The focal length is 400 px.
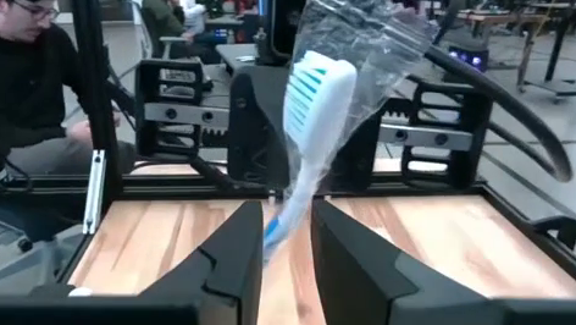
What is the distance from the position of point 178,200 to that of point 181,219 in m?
0.07

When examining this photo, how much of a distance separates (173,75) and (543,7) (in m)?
5.84

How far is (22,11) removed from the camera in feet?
4.03

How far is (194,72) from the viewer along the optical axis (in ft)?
0.71

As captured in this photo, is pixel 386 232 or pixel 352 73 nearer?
pixel 352 73

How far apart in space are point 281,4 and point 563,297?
58.8 centimetres

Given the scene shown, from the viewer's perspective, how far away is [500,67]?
18.999 ft

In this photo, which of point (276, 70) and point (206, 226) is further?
point (206, 226)

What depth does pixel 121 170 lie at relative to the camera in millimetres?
760

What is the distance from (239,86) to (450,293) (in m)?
0.15

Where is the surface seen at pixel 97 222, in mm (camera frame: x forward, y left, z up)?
(666, 334, -106)

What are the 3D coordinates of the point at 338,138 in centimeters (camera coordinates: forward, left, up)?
(10.4, -1.3, 0.6)

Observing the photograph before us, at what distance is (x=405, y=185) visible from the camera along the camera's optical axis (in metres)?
0.83

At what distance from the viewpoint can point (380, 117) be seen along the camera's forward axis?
194mm

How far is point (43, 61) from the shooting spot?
4.648 ft

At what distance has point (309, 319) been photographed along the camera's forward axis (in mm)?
513

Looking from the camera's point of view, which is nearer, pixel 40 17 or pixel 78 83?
pixel 40 17

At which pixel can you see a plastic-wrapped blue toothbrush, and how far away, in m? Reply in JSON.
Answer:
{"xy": [316, 92], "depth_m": 0.097}
